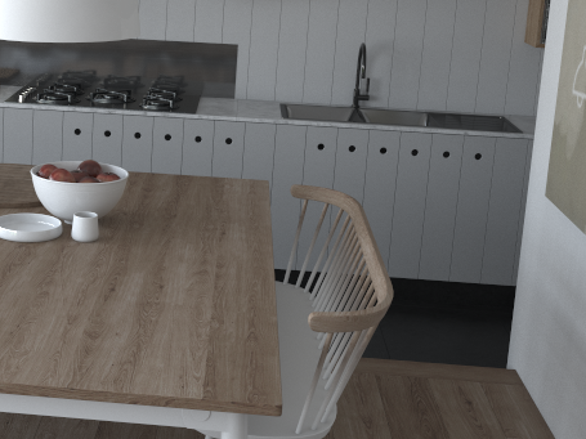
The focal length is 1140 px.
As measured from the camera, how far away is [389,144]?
572 centimetres

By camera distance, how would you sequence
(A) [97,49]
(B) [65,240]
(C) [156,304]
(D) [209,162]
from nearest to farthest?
1. (C) [156,304]
2. (B) [65,240]
3. (D) [209,162]
4. (A) [97,49]

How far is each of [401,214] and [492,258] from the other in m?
0.50

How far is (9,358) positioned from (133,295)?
21.0 inches

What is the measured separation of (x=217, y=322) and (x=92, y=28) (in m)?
0.83

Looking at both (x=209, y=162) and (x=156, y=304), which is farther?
(x=209, y=162)

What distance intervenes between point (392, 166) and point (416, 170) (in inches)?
4.8

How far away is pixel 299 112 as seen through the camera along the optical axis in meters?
6.12

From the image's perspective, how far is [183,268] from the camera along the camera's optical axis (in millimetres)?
3244

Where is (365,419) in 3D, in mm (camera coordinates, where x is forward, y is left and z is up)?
(4191, -251, -708)

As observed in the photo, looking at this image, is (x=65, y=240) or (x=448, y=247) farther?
(x=448, y=247)

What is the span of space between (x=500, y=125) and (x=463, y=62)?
0.47 metres

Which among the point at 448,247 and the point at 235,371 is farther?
the point at 448,247

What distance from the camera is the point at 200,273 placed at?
3211mm

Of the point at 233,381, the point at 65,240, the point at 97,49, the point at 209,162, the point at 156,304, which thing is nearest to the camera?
the point at 233,381

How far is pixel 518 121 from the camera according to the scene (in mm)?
6090

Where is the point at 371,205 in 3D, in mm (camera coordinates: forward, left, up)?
(5803, -385, 74)

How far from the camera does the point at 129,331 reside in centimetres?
273

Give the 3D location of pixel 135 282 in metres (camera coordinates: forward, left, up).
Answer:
(3.09, 0.43, -0.17)

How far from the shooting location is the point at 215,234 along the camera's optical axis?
11.8ft

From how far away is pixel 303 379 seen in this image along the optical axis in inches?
130

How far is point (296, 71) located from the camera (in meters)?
6.18

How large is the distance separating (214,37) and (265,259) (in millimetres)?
2954
